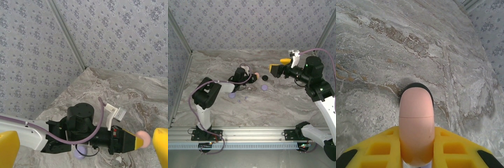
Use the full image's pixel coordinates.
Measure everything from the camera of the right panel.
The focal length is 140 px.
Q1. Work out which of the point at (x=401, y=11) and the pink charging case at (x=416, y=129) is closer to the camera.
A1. The pink charging case at (x=416, y=129) is the nearer one.

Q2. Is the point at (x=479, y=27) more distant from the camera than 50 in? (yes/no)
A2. no

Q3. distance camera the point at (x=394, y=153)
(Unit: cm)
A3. 6.1 cm.

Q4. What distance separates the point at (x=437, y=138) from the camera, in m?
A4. The point at (x=437, y=138) sits about 0.075 m away.

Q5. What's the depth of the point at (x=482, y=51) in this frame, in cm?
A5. Roughly 51.8 cm.

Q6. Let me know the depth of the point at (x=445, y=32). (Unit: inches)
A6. 13.8 in or so.

